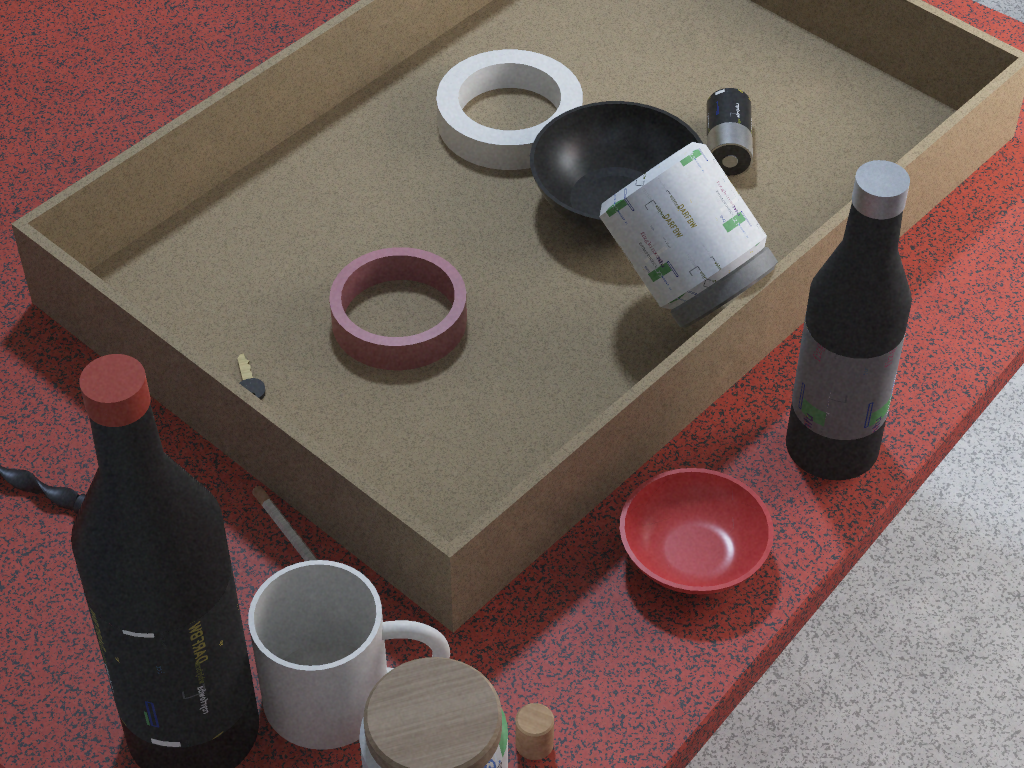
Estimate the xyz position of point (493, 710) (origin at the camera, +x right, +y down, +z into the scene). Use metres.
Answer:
(-0.010, 0.169, 1.019)

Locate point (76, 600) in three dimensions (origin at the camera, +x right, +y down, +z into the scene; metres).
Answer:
(-0.262, 0.130, 1.189)

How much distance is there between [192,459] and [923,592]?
947 mm

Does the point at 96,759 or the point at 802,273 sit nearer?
the point at 96,759

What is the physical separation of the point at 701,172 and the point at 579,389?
0.536ft

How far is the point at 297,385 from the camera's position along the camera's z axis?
4.261 feet

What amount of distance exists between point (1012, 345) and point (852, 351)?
0.705 ft

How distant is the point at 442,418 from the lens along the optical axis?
1280mm

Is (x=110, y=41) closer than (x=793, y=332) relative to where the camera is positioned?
No

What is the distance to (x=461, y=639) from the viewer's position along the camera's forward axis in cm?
117.0

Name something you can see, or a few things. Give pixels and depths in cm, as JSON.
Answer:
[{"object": "battery", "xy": [730, 130], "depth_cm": 141.5}]

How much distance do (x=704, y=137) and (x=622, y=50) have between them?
11.6cm

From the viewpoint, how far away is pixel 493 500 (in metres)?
1.235

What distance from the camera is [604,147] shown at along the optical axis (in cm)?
143.1

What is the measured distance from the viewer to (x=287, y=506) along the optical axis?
1.236m

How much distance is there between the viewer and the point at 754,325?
4.189 ft

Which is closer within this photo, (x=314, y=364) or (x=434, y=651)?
(x=434, y=651)

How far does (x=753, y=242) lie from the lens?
1.256 metres
